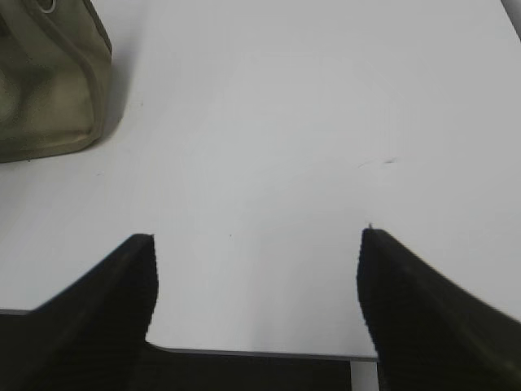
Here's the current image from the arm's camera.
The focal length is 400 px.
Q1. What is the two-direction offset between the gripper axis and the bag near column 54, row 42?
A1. left 16.8 centimetres, up 3.8 centimetres

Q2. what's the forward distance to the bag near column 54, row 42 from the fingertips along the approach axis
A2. about 26.6 centimetres

